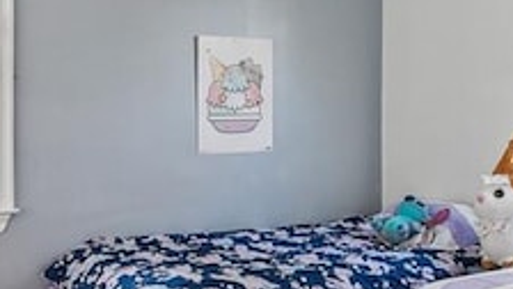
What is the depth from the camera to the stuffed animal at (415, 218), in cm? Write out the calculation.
Opposite edges: (388, 246), (446, 207)
Actual span across the line of sight ≈ 34.8 cm
Span in the image = √((446 − 388)² + (246 − 207)²) = 70 px
Focal length ≈ 750 px
Distance from the camera = focal length × actual span ÷ span in the image = 750 × 34.8 ÷ 70 = 372.9 cm
